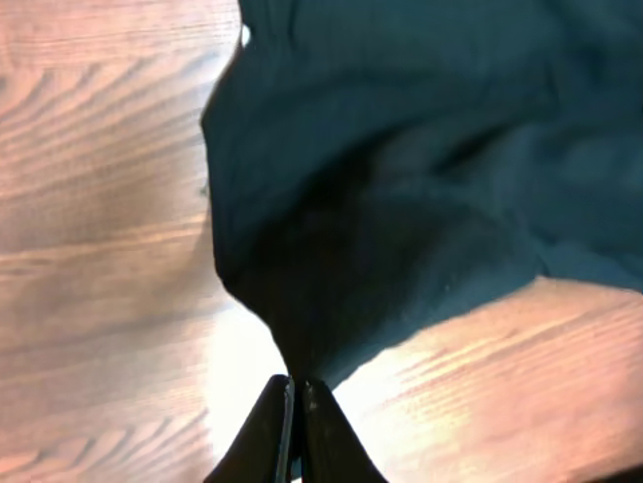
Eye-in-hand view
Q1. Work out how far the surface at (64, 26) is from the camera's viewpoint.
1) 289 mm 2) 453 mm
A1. 1

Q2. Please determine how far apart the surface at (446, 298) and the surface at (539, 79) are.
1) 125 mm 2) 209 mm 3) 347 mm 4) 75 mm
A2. 2

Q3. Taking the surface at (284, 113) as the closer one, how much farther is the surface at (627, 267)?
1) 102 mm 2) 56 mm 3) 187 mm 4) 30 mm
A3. 1

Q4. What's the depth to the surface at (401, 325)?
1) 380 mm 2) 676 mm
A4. 1

